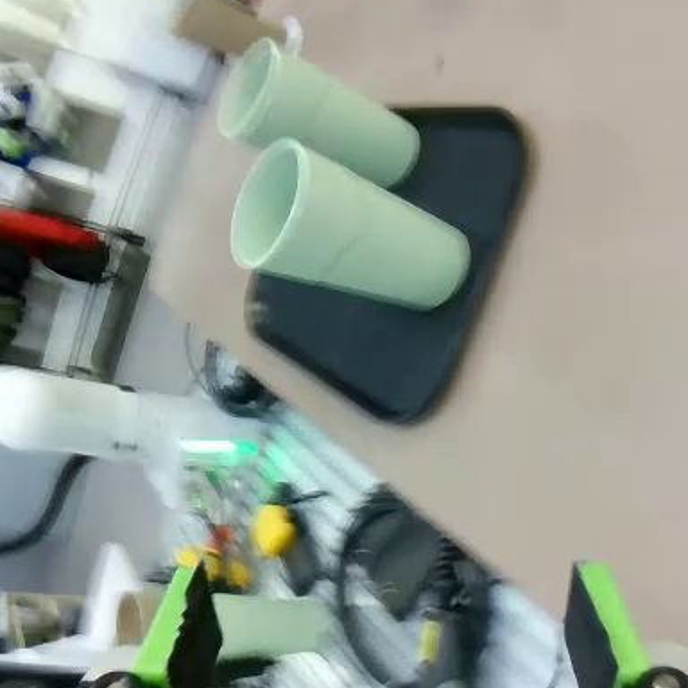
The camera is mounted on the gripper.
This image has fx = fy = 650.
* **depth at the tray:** 533mm.
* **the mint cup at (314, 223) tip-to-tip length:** 174mm.
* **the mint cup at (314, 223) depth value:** 385mm.
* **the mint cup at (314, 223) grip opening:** 76mm.
